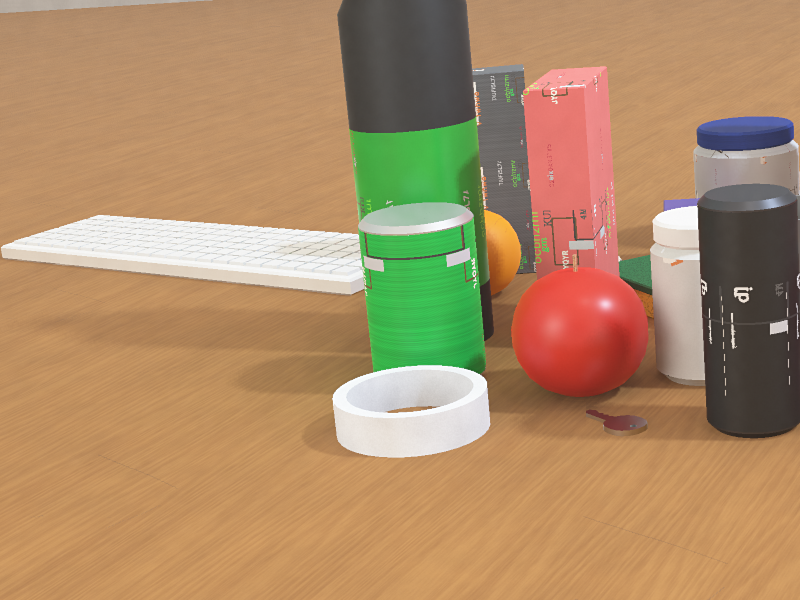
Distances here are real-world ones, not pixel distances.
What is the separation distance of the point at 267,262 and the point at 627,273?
1.073 ft

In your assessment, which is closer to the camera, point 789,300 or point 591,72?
point 789,300

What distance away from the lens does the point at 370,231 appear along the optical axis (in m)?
0.94

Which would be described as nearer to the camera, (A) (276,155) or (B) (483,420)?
(B) (483,420)

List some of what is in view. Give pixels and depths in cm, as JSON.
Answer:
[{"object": "key", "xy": [619, 423], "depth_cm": 86.4}, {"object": "box", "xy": [571, 170], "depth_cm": 98.2}]

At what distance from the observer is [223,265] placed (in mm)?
1287

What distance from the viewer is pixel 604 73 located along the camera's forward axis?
1.04m

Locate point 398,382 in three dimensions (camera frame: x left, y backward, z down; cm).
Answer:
(0.1, -93.0, 5.1)

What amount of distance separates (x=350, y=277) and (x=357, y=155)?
0.20m

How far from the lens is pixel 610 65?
241.4cm

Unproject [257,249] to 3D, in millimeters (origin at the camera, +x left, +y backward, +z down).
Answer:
(125, -1320, -44)

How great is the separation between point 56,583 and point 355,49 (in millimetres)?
422

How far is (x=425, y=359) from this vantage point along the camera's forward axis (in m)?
0.95

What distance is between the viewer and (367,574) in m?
0.71

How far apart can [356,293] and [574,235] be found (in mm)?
266

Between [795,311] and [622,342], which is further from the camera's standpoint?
[622,342]

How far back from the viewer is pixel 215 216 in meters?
1.56

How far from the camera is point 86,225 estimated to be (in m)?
1.50
